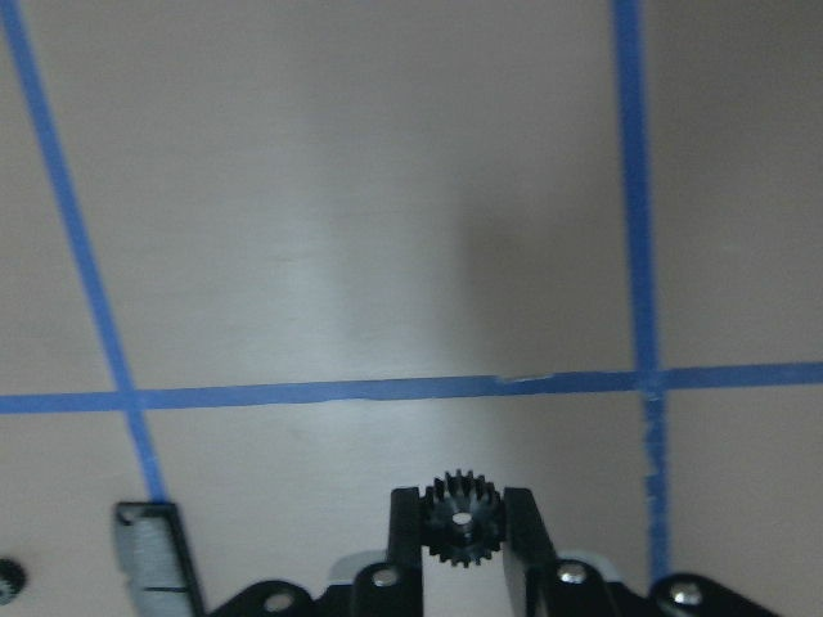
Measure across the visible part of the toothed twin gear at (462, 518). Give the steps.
Real span: about 2.2 cm
Edge pixels: (462, 473), (462, 562)
Span in pixels = 562 - 473 = 89 px
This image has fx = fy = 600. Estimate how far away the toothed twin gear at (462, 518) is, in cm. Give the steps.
Distance from the camera = focal length * real span / span in pixels = 600 * 2.2 / 89 = 14.8 cm
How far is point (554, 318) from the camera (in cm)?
26.1
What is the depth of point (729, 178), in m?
0.235
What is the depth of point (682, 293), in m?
0.251
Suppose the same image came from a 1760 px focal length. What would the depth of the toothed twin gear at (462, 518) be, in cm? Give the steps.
Distance from the camera = focal length * real span / span in pixels = 1760 * 2.2 / 89 = 43.5 cm
